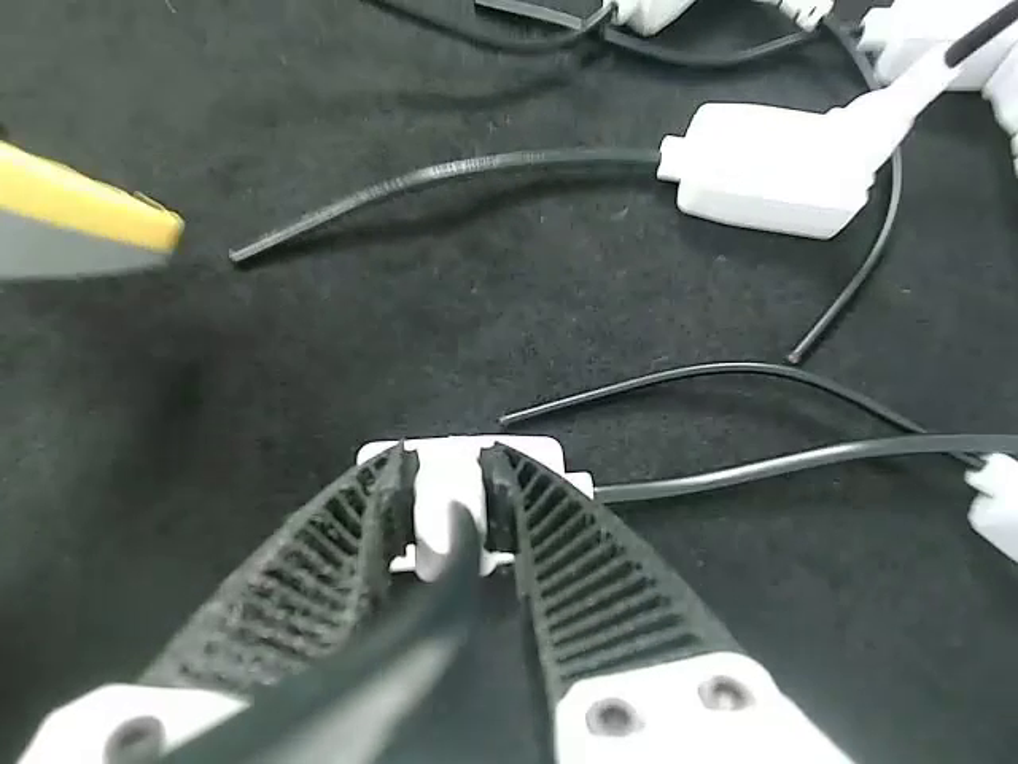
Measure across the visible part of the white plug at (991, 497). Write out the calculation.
Actual span ≈ 2.2 cm
Edge pixels: (991, 454), (991, 543)
Span in the image = 543 - 454 = 89 px
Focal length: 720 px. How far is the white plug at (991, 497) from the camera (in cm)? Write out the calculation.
Depth = focal length × actual span / span in the image = 720 × 2.2 / 89 = 17.8 cm
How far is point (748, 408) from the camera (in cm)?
19.6
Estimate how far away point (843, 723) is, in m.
0.171
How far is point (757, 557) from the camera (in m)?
0.184
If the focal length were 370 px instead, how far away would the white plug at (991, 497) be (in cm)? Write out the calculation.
Depth = focal length × actual span / span in the image = 370 × 2.2 / 89 = 9.1 cm
